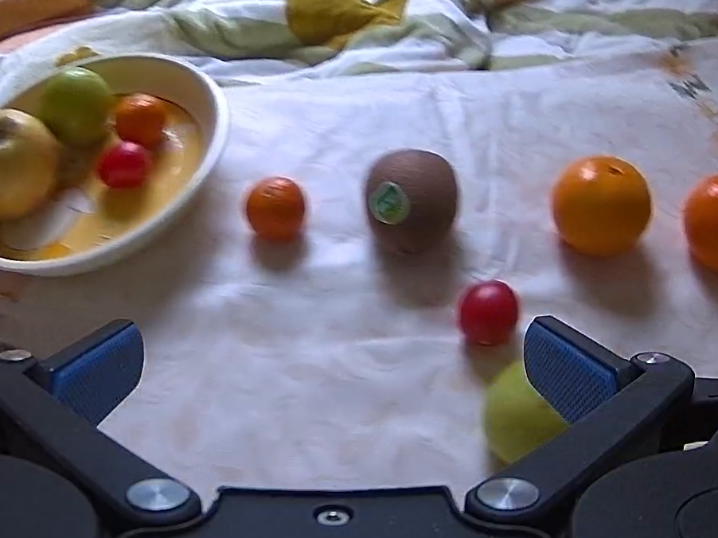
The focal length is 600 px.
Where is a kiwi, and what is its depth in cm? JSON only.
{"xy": [410, 200], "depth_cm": 29.4}
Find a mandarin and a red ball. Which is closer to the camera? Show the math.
Mandarin: at (276, 206), depth ≈ 31.3 cm
Red ball: at (487, 309), depth ≈ 26.4 cm
Compare the depths: 26.4 < 31.3
Answer: red ball
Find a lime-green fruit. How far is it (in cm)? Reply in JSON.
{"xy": [520, 415], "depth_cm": 21.0}
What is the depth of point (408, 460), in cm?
23.7
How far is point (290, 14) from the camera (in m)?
0.766
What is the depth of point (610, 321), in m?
0.276
